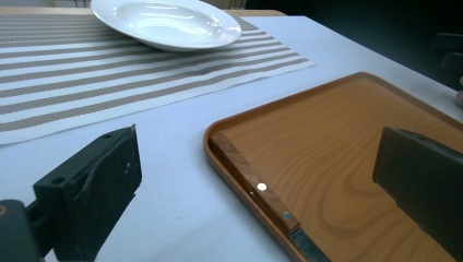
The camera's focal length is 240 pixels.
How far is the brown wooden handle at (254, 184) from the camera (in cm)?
18.7
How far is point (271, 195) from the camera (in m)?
0.17
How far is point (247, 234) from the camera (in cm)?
16.3
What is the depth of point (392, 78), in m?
0.47
